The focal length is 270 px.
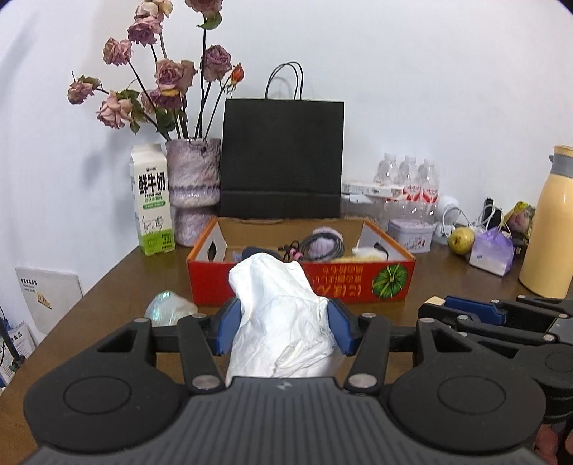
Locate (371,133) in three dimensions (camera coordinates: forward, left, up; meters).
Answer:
(0.630, -0.225, 0.272)

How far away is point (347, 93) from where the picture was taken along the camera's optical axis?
594 millimetres

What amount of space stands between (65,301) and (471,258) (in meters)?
1.285

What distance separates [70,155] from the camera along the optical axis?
0.587 meters

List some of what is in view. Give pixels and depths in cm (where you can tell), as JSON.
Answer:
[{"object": "red cardboard box", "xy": [344, 283], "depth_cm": 36.3}, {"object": "yellow flask", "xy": [552, 225]}, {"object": "milk carton", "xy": [152, 200], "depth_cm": 50.1}, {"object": "shiny crumpled wrapper", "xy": [168, 308], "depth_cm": 25.8}, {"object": "tin", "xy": [412, 234], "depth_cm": 56.8}, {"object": "crumpled white tissue", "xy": [283, 315], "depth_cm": 13.6}]

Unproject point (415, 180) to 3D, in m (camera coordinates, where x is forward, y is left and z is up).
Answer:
(0.638, -0.347, 0.155)

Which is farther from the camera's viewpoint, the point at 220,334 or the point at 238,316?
the point at 238,316

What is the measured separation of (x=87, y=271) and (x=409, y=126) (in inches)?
42.55

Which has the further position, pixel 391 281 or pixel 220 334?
pixel 391 281

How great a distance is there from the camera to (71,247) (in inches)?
26.72

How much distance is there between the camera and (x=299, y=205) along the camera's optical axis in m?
0.562

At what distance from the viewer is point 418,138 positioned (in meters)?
0.636

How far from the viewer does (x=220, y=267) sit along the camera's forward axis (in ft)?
1.114

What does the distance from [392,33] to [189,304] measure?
80.1cm

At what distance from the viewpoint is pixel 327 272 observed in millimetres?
354

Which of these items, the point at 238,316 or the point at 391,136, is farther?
the point at 391,136

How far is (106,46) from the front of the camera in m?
0.339

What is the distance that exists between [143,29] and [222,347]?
48.8 cm
